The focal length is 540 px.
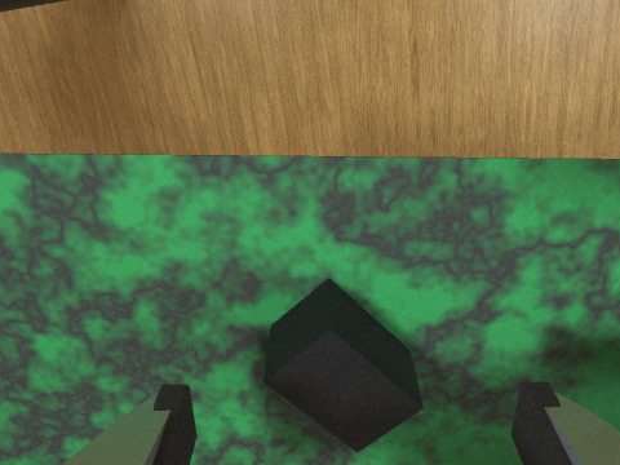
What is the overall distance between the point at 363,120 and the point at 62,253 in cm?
94.9

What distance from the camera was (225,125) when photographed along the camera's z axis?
107.2 centimetres

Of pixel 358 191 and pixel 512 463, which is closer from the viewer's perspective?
pixel 358 191

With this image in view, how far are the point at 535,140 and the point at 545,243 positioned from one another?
1.015m

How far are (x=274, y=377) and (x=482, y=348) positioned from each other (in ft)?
0.228

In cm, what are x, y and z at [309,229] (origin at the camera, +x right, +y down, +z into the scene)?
(0.0, -0.1, 15.3)

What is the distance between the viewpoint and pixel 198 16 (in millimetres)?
982

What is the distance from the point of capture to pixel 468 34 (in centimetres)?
98.5

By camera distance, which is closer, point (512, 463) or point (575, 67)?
point (512, 463)

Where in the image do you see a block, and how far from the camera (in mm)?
[341, 367], 143 mm

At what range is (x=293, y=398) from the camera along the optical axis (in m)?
0.148

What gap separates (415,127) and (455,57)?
0.486ft

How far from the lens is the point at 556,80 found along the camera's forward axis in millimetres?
1020

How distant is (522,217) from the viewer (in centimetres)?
15.0

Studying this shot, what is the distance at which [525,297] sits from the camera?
0.531 ft

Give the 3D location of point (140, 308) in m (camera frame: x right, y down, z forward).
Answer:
(-0.051, 0.023, 0.165)

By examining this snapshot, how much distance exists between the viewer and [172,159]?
144 mm

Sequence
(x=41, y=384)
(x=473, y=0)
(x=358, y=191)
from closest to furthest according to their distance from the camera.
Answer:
1. (x=358, y=191)
2. (x=41, y=384)
3. (x=473, y=0)
